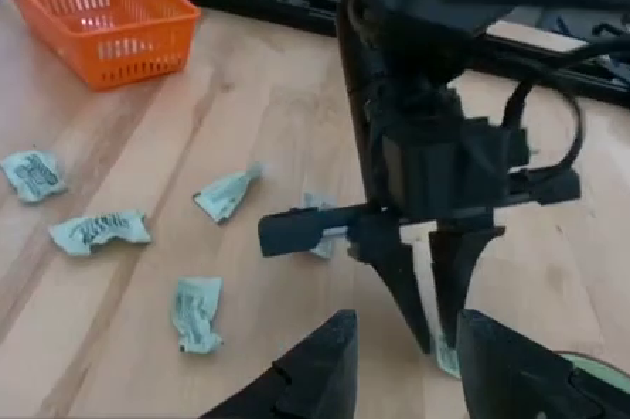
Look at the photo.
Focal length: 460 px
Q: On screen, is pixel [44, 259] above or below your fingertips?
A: Pixel [44, 259] appears above the fingertips in the camera image.
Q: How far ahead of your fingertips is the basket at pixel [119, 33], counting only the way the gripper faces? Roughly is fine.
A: Something like 0.30 m.
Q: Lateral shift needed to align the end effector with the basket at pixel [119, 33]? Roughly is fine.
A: Roughly 0.20 m to the left for the basket at pixel [119, 33].
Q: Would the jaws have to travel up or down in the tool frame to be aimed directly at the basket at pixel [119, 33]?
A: For pointing at the basket at pixel [119, 33], the required vertical shift in the gripper's frame is up.
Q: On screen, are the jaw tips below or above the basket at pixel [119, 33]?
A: In the image, the jaw tips are below the basket at pixel [119, 33].
